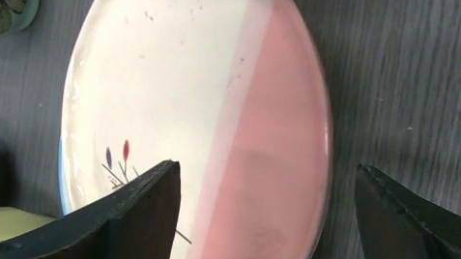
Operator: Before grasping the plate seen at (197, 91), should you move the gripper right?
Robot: No
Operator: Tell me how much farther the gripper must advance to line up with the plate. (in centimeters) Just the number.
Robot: 7.1
